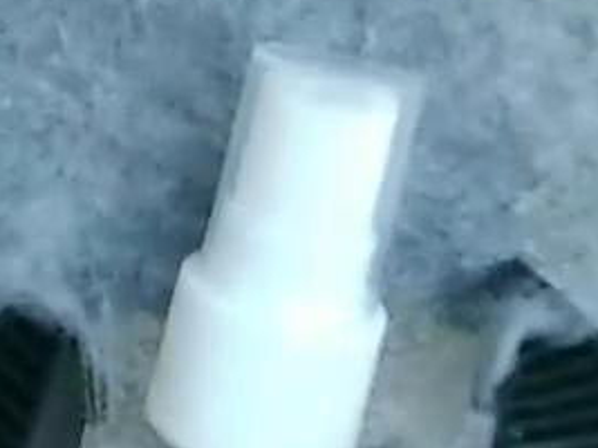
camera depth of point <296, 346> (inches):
4.2
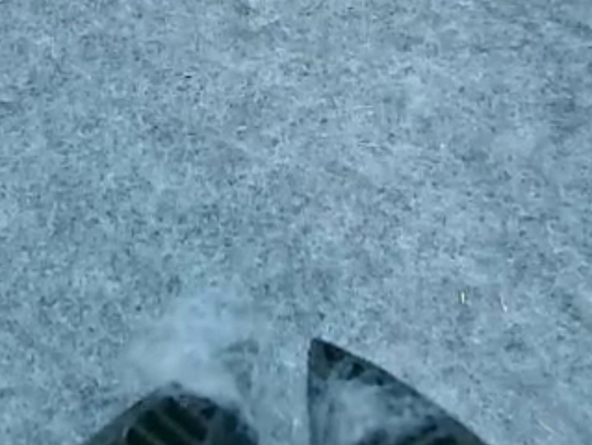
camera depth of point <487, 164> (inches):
7.3
